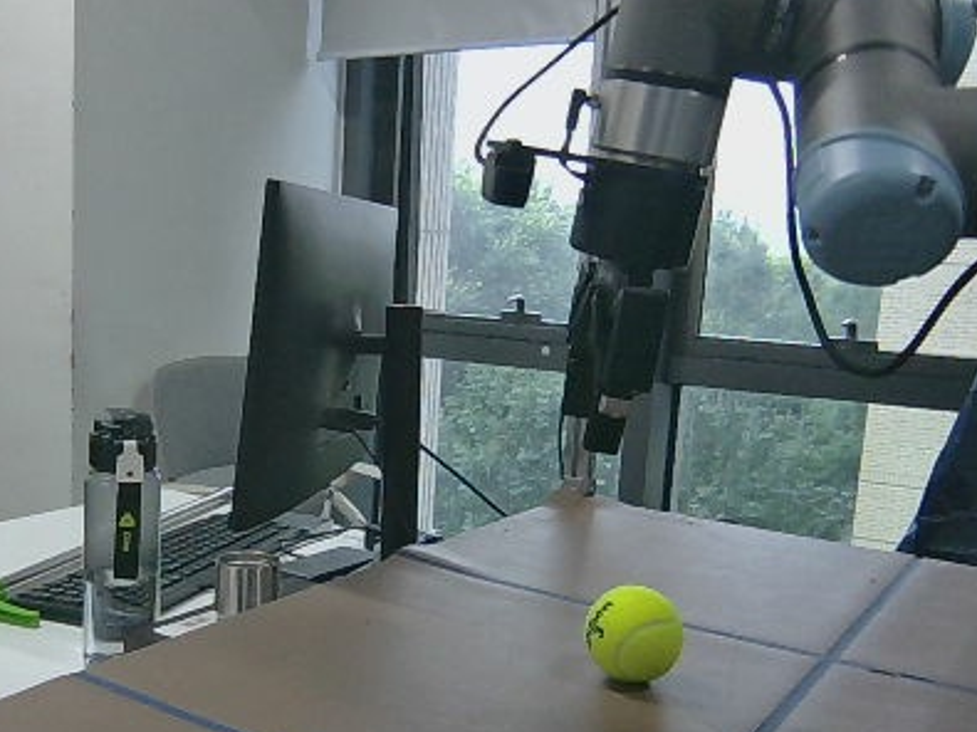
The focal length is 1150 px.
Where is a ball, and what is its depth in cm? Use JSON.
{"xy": [631, 621], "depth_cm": 78.6}
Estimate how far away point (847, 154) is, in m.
0.556
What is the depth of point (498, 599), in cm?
98.6
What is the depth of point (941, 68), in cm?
59.8
